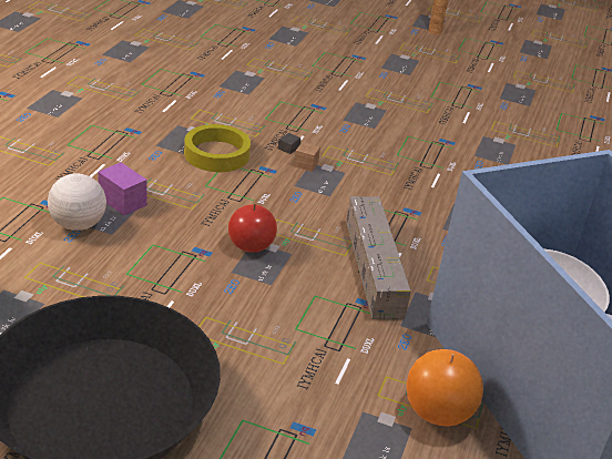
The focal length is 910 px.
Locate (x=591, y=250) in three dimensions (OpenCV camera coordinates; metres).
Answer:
(0.345, 0.025, 1.097)

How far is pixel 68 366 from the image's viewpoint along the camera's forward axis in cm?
98.8

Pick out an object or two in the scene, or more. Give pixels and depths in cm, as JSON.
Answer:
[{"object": "ball", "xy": [77, 202], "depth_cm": 114.1}, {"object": "block", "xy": [288, 143], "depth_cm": 138.4}]

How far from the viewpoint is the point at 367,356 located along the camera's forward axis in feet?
3.449

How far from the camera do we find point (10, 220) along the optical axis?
1.192m

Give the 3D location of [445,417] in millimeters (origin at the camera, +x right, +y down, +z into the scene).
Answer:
(143, 193, 939)

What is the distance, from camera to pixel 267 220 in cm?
115.9

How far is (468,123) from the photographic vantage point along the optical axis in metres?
1.531

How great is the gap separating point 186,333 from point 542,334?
1.243 feet

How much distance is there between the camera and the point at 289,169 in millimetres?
1359

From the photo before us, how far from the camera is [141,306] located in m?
1.024

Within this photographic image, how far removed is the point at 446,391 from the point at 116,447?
0.333m

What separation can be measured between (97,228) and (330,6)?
888 mm

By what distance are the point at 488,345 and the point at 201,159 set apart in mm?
537

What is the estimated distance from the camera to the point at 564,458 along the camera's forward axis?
88.4 centimetres
